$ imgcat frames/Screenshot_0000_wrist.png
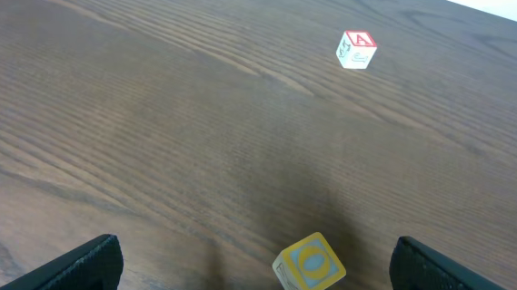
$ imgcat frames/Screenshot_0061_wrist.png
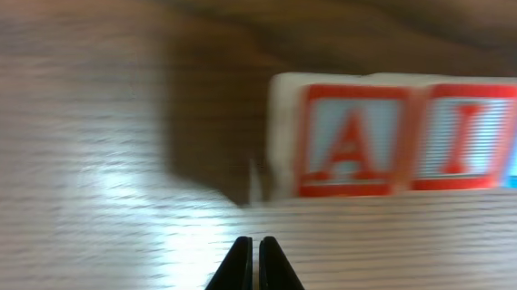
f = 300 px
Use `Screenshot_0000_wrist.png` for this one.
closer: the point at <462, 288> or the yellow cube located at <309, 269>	point at <462, 288>
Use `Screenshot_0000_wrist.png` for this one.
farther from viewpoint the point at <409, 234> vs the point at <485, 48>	point at <485, 48>
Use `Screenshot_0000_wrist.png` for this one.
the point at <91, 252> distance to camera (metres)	0.08
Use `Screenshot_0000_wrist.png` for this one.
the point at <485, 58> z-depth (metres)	0.41
